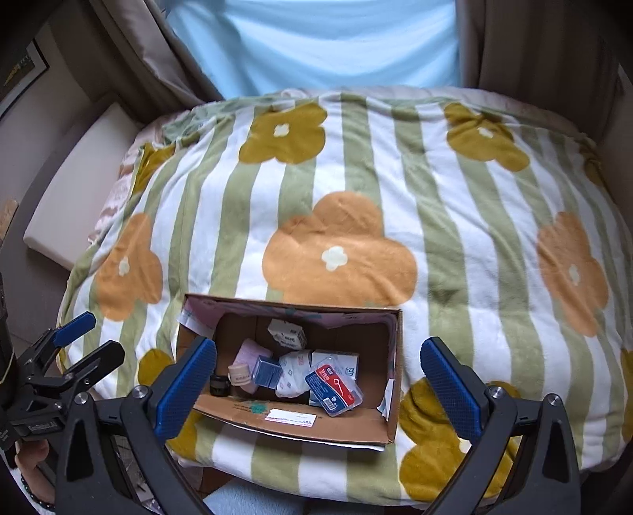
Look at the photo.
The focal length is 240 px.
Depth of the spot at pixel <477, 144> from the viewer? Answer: 45.5 cm
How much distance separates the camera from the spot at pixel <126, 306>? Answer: 48.1 cm
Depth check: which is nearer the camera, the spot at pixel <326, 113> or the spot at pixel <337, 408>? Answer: the spot at pixel <337, 408>
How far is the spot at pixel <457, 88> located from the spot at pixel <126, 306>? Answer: 123.5 cm
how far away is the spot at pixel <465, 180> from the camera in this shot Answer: 43.0 cm
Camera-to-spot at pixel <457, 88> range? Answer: 57.4 cm
